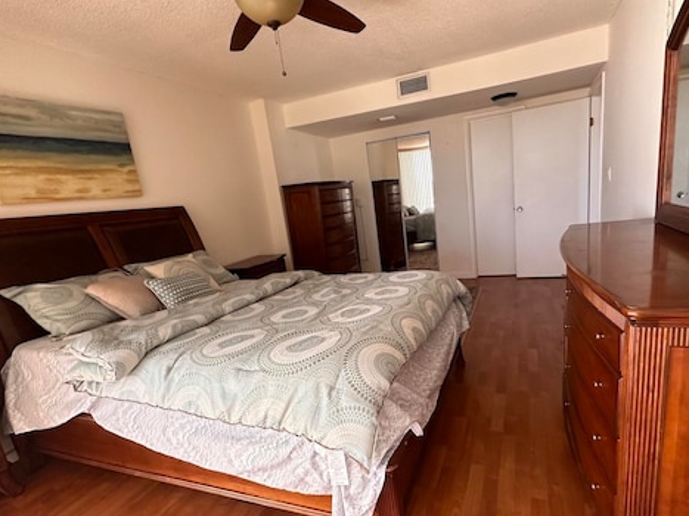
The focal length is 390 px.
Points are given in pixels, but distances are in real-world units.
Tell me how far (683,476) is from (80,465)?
2.57 metres

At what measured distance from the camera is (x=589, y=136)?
13.1 ft

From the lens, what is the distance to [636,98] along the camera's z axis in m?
2.24

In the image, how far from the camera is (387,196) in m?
5.66

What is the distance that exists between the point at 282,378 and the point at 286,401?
0.28 ft

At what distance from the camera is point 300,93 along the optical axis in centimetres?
407

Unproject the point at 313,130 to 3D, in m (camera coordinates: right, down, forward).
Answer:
(-0.35, -1.50, 4.82)

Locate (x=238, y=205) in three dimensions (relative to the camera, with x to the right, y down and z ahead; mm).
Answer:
(-1016, -487, 3895)

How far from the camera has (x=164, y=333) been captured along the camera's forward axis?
1.69m

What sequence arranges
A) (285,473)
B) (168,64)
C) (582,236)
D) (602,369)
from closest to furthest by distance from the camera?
(602,369)
(285,473)
(582,236)
(168,64)

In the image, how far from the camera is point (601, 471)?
40.8 inches

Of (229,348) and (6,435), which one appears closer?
(229,348)

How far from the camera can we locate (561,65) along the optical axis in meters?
3.09

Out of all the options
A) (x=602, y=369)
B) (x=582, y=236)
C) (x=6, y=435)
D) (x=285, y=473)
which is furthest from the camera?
(x=6, y=435)

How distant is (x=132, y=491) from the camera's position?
5.88 feet

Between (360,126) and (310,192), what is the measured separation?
3.98 feet

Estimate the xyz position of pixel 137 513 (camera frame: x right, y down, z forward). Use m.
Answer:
(-0.89, 1.11, 1.64)

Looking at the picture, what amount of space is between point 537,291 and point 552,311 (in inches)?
28.2

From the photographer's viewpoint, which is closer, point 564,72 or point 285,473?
point 285,473

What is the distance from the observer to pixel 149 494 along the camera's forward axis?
5.75 ft

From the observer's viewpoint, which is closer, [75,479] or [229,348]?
[229,348]

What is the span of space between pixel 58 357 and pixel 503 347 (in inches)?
104

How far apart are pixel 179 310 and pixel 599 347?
1890 millimetres
